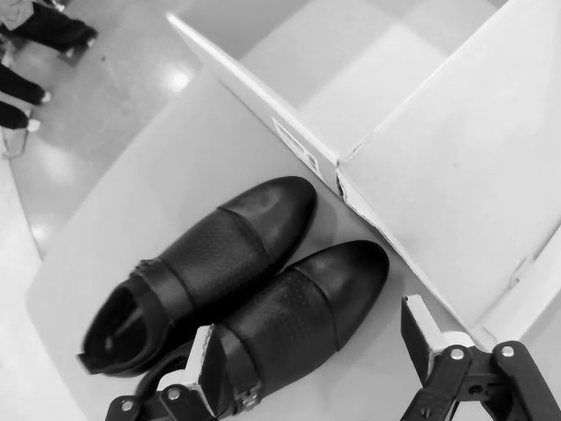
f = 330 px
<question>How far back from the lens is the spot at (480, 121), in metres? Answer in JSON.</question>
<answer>{"value_m": 0.206}</answer>
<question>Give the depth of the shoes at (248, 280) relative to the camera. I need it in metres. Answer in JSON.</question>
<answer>{"value_m": 0.277}</answer>
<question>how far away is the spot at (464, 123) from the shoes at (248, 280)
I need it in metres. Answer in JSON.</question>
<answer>{"value_m": 0.209}</answer>
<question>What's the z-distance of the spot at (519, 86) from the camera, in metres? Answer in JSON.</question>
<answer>{"value_m": 0.204}</answer>
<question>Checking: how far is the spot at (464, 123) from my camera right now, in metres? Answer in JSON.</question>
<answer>{"value_m": 0.204}</answer>
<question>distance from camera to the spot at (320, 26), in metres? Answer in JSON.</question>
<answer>{"value_m": 0.349}</answer>
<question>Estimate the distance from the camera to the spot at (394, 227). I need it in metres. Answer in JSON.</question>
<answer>{"value_m": 0.210}</answer>
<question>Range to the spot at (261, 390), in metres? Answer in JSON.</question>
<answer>{"value_m": 0.248}</answer>
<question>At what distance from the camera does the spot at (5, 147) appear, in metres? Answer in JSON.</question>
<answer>{"value_m": 1.948}</answer>
